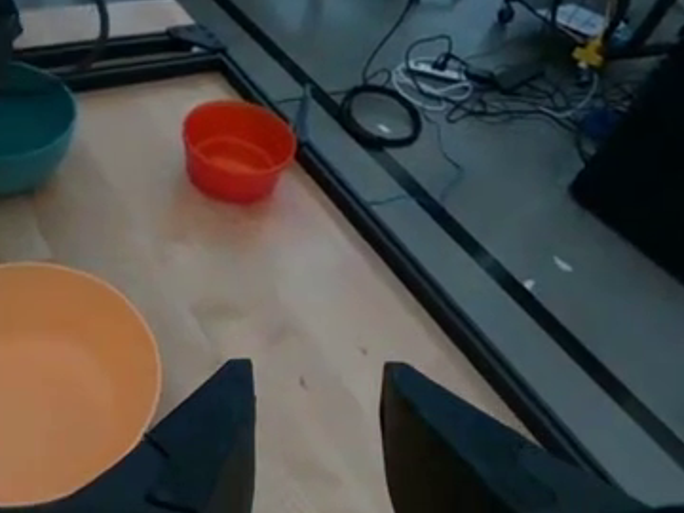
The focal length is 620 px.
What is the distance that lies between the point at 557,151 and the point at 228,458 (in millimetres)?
2509

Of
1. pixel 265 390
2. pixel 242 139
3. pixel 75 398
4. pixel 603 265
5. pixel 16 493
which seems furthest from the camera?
pixel 603 265

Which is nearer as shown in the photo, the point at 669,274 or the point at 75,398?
the point at 75,398

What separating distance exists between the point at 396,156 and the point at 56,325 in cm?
176.4

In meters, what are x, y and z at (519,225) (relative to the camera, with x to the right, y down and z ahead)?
(0.546, -0.095, 2.045)

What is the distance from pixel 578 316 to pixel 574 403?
0.310m

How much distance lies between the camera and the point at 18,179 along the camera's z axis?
532mm

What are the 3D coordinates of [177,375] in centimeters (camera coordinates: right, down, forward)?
(-13.5, 9.7, 49.1)

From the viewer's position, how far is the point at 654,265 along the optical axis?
2.112 meters

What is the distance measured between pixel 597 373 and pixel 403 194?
73.8cm

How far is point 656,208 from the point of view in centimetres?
205.3

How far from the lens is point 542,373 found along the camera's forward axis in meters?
1.644

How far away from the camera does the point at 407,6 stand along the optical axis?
298.0 cm

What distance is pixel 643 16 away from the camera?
277.7cm

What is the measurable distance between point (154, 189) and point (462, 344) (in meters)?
0.343

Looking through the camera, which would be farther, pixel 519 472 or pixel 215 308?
pixel 215 308

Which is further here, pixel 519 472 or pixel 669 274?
pixel 669 274

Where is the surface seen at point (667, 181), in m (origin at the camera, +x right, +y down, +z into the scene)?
(0.958, -0.220, 2.002)

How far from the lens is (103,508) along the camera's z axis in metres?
0.055

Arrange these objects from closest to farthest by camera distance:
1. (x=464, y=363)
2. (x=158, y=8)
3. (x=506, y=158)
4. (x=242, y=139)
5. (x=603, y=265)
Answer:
(x=464, y=363)
(x=242, y=139)
(x=158, y=8)
(x=603, y=265)
(x=506, y=158)

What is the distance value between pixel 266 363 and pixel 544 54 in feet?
8.961

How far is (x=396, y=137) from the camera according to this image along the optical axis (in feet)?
7.055

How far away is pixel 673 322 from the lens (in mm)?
1948
